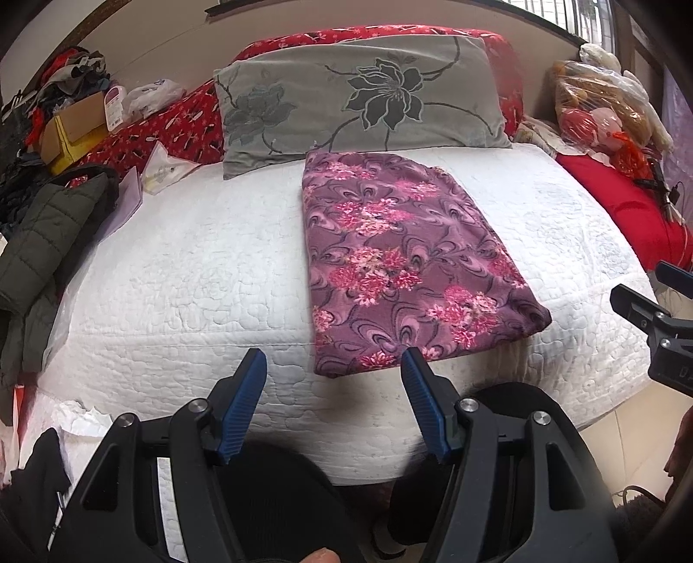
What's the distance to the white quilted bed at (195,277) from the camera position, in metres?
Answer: Close to 0.284 metres.
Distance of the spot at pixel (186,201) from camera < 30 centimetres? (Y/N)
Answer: N
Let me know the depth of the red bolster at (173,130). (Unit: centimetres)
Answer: It's about 50.2 centimetres away.
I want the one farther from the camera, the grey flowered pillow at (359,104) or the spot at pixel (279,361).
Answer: The grey flowered pillow at (359,104) is the more distant one.
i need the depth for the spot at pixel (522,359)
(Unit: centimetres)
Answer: Approximately 22.2 centimetres.
